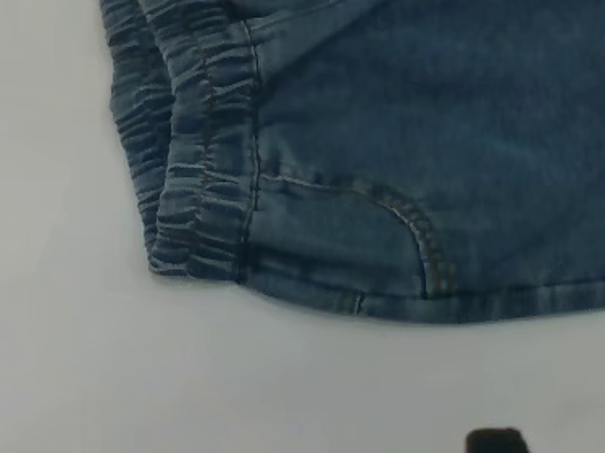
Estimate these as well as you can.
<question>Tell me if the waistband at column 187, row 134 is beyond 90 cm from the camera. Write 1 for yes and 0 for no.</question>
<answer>0</answer>
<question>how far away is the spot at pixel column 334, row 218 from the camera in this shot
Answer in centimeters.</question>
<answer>The spot at pixel column 334, row 218 sits about 40.9 cm away.</answer>
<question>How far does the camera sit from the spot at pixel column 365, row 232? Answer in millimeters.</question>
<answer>About 406 mm from the camera.</answer>
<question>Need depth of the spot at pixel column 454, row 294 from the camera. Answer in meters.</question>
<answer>Estimated at 0.399 m.</answer>
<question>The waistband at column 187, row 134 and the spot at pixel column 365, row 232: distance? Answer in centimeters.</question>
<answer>About 8.8 cm apart.</answer>
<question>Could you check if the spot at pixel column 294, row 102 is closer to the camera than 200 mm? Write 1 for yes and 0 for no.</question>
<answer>0</answer>
